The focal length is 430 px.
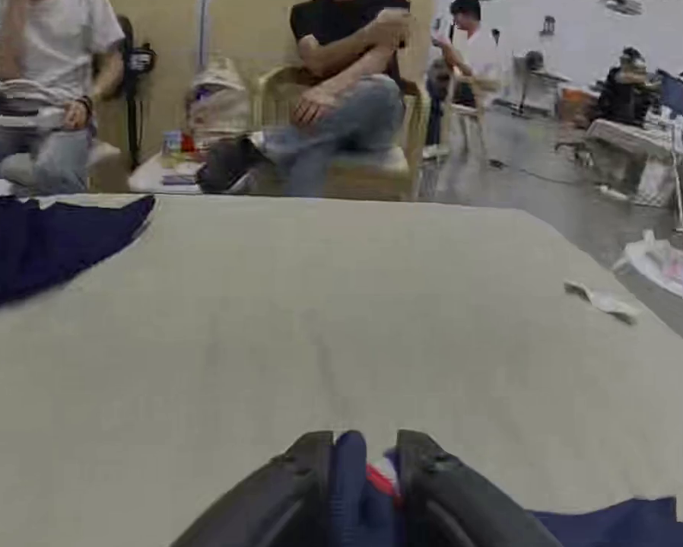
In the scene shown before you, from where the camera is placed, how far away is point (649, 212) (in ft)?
9.05

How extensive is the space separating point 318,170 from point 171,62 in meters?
0.96

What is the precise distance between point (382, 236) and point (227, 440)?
1.712 feet

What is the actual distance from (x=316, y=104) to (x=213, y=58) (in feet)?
2.73

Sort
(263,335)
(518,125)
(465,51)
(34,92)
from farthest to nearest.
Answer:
(518,125), (465,51), (34,92), (263,335)

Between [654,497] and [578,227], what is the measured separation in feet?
7.57

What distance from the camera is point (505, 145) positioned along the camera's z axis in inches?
161.26

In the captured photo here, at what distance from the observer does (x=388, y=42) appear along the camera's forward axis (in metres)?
1.26

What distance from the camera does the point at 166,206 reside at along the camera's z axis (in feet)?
2.77

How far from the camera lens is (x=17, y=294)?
0.52 m

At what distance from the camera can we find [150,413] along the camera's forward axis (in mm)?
401

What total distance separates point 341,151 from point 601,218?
2.06 metres

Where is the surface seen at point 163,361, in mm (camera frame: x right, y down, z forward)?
(-205, 103, 469)

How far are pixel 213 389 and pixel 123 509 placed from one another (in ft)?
0.54

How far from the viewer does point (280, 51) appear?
1666 mm

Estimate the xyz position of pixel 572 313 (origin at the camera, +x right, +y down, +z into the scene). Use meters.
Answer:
(0.373, 0.069, 0.635)

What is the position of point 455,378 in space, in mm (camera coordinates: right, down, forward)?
(134, 126, 492)

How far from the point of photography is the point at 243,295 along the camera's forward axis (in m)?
0.60

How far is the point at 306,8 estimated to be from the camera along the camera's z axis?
4.534ft

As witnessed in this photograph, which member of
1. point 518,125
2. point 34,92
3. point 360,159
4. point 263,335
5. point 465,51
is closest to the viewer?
point 263,335

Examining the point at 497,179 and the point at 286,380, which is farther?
the point at 497,179

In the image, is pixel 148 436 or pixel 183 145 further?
pixel 183 145

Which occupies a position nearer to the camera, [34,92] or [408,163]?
[34,92]
